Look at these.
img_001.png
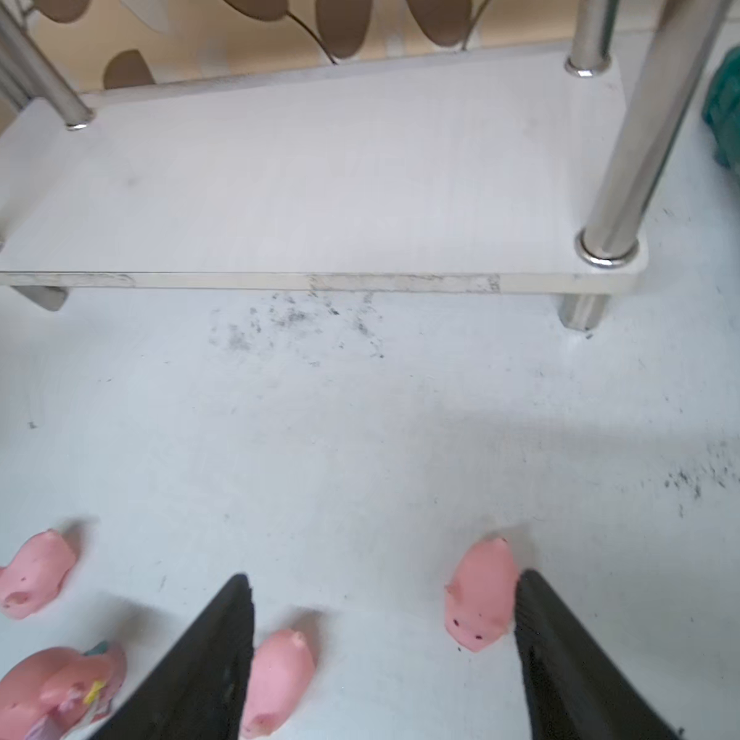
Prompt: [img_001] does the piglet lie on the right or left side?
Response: Left.

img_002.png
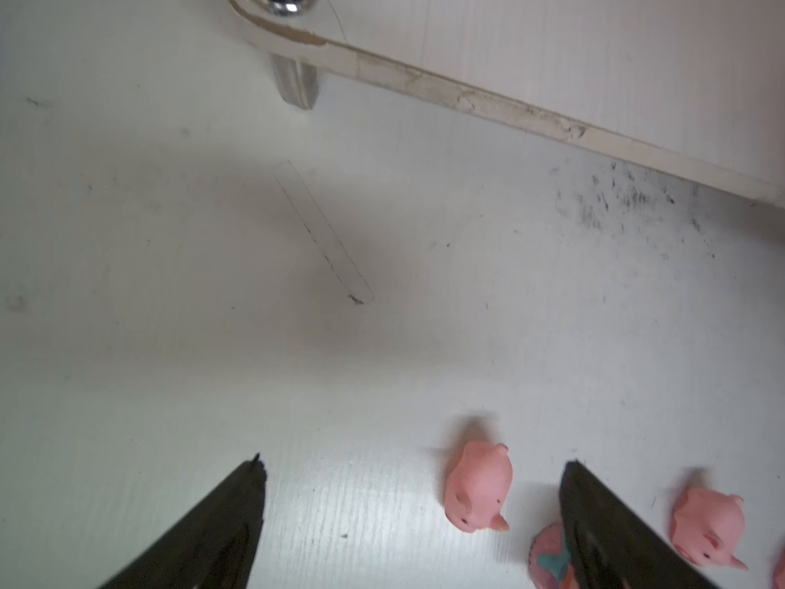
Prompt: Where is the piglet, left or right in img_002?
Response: Right.

